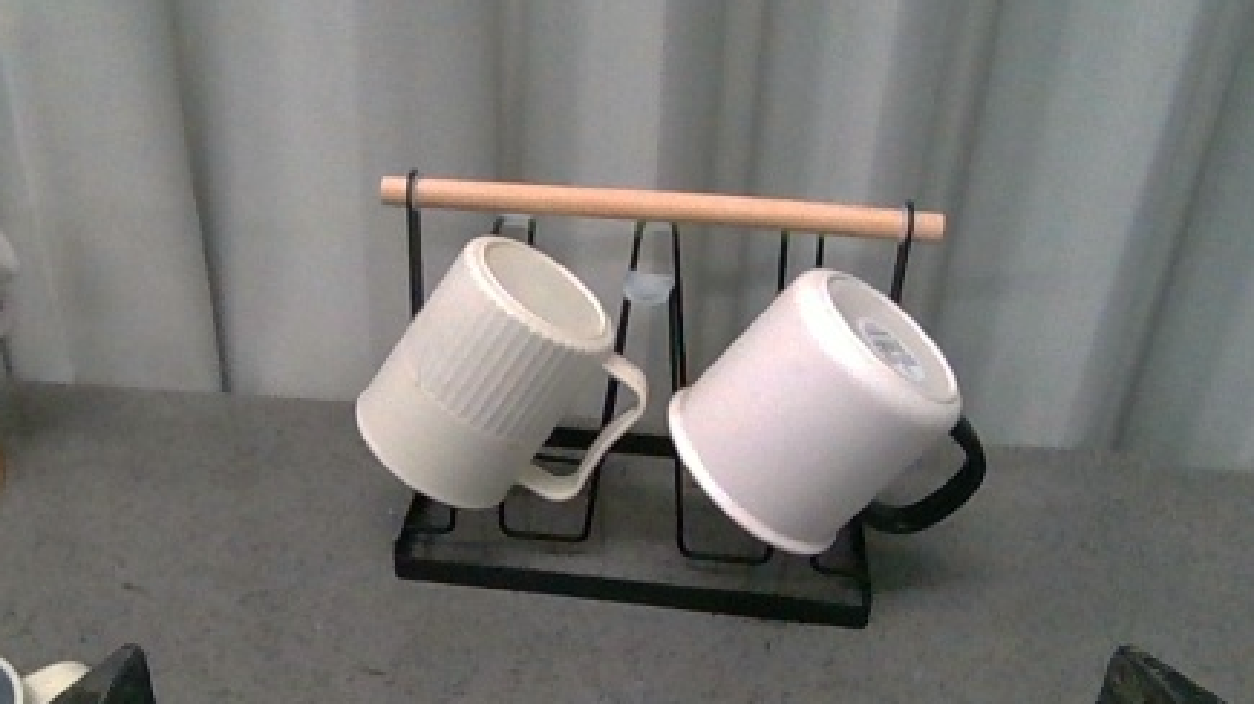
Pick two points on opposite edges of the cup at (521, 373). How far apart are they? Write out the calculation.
Actual size ≈ 11.6 cm
Edges: (431, 499), (585, 286)
Apparent size = √((585 − 431)² + (499 − 286)²) = 263 px
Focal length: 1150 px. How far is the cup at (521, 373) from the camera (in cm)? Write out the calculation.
Distance from the camera = focal length × actual size / apparent size = 1150 × 11.6 / 263 = 50.7 cm
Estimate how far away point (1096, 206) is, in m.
0.603
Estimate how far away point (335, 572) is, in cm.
56.5
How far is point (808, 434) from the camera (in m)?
0.456
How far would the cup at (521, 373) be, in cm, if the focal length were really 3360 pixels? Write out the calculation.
Distance from the camera = focal length × actual size / apparent size = 3360 × 11.6 / 263 = 148.2 cm
